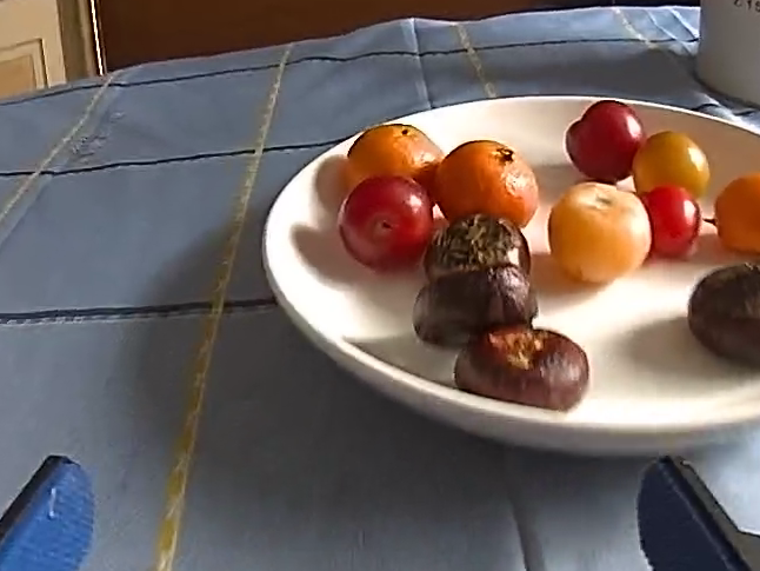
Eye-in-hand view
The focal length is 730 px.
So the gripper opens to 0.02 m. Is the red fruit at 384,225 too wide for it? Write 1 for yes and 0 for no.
1
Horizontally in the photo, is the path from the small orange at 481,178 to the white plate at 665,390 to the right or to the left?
right
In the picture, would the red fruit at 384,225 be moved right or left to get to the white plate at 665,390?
right
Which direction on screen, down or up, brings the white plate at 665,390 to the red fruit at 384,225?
up
